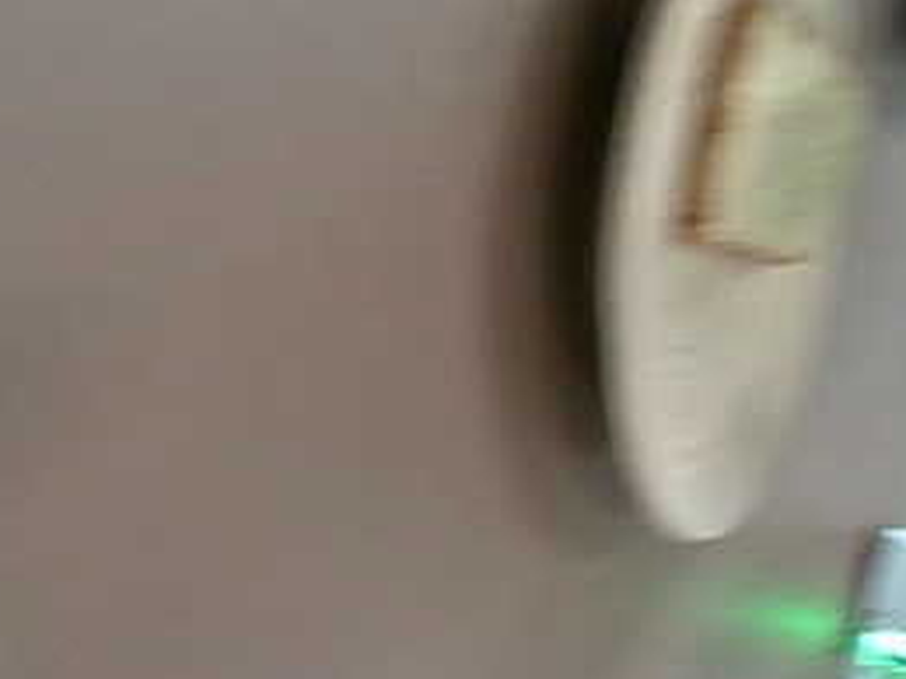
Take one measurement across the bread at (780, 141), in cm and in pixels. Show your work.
True size ≈ 11.6 cm
Edge pixels: (755, 261), (805, 25)
Apparent size = √((805 − 755)² + (261 − 25)²) = 241 px
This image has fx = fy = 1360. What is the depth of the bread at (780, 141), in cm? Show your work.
Distance from the camera = focal length × true size ÷ apparent size = 1360 × 11.6 ÷ 241 = 65.5 cm
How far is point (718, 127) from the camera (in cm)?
59.3
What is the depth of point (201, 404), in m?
0.391
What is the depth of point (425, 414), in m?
0.498
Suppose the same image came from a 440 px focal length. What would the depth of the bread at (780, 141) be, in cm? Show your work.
Distance from the camera = focal length × true size ÷ apparent size = 440 × 11.6 ÷ 241 = 21.2 cm
